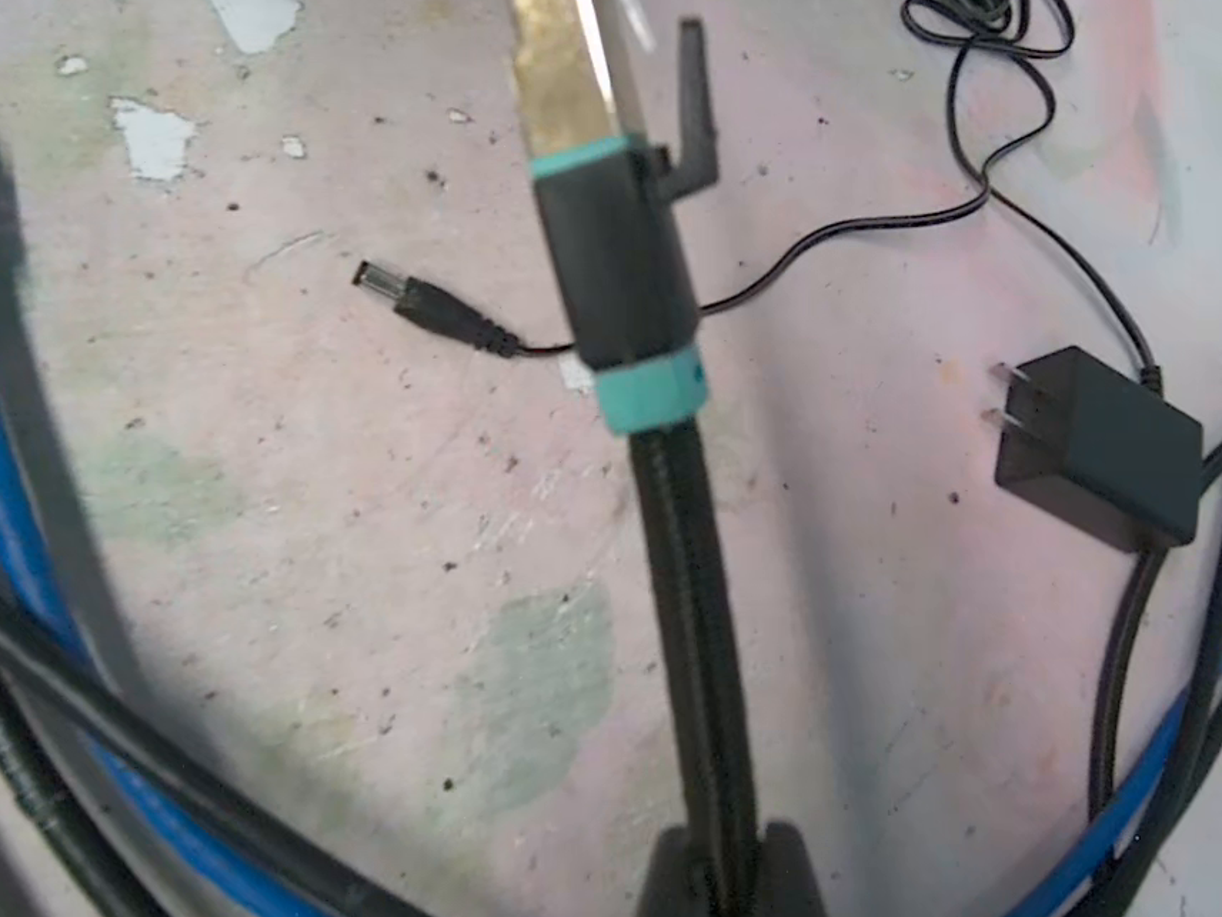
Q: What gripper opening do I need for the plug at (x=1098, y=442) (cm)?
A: Something like 5.6 cm.
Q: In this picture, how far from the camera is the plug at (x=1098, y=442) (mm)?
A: Close to 250 mm.
